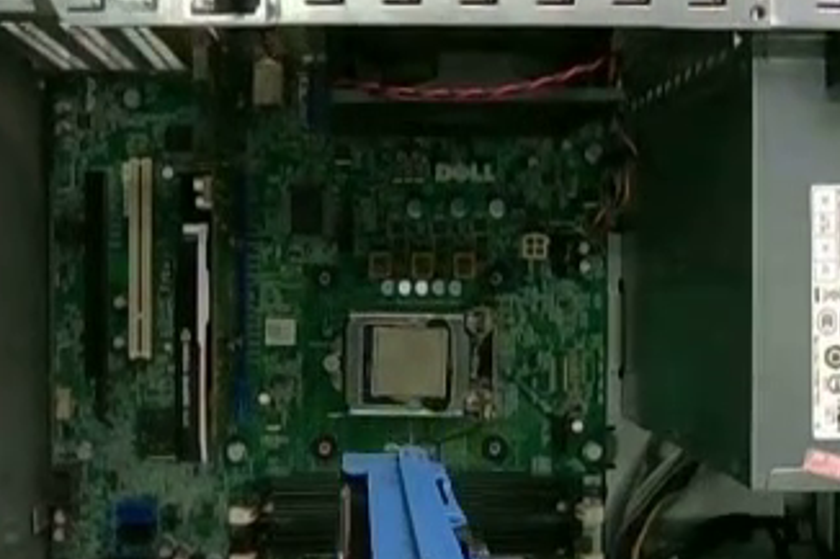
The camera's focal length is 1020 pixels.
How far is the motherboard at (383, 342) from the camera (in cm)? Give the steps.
Real size: about 24.2 cm
Edge pixels: (54, 345), (608, 340)
Size in the image = sqrt((608 - 54)^2 + (345 - 340)^2) = 554 px
Depth = focal length * real size / size in the image = 1020 * 24.2 / 554 = 44.6 cm
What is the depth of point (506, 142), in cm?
44.6
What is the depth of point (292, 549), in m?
0.44
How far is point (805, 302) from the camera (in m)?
0.31
